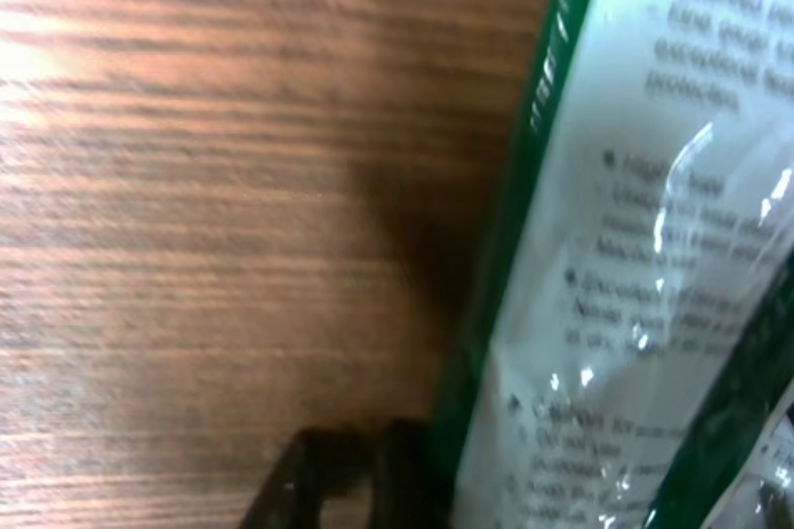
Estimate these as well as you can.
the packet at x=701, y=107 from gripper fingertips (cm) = 7.6
